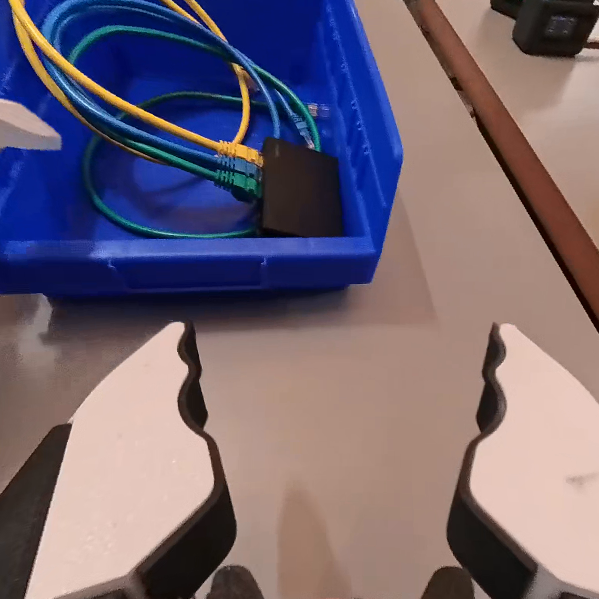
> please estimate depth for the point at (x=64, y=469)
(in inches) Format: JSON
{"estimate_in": 3.1}
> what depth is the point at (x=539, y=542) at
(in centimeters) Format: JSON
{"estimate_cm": 5.7}
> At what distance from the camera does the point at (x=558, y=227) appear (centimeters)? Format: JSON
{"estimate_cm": 33.1}
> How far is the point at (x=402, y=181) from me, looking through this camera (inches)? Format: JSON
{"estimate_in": 14.2}
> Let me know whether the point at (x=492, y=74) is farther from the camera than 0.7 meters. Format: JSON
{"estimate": false}
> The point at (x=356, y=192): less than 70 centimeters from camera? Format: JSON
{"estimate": true}
